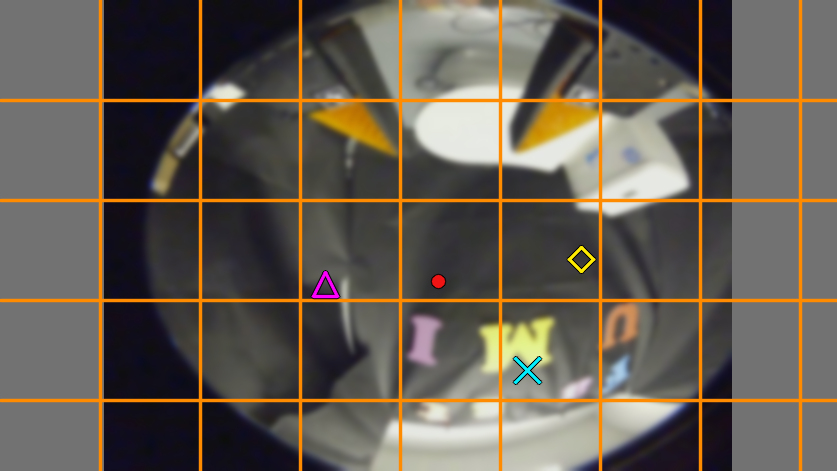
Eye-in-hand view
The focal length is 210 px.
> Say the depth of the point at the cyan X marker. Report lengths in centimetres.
79.5
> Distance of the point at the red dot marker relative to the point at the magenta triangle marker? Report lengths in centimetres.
54.8
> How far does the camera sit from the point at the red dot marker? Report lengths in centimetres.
103.6
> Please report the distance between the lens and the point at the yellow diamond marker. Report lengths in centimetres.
89.8
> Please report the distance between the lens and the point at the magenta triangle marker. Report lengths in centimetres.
80.9
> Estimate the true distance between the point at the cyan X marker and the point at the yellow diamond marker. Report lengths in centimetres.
78.7
